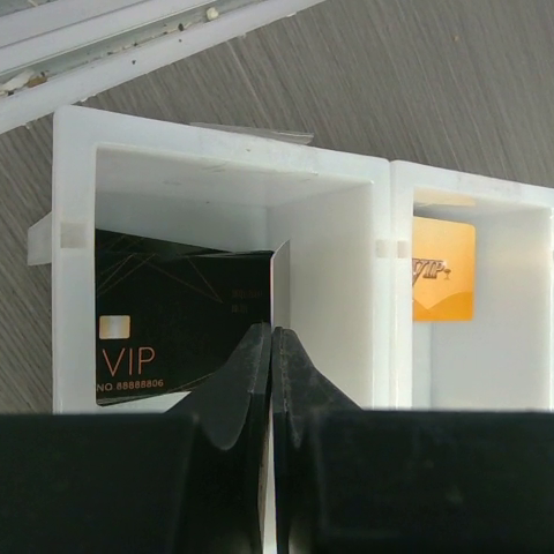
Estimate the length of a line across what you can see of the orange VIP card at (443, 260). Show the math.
Actual span: about 5.3 cm
Edges: (443, 221), (443, 320)
Span in the image = 320 - 221 = 99 px
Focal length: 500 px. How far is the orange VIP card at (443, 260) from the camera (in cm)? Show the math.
Depth = focal length * actual span / span in the image = 500 * 5.3 / 99 = 26.8 cm
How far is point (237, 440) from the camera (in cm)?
7.3
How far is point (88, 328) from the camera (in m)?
0.134
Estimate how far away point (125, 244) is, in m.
0.193
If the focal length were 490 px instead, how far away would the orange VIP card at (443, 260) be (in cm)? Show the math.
Depth = focal length * actual span / span in the image = 490 * 5.3 / 99 = 26.2 cm
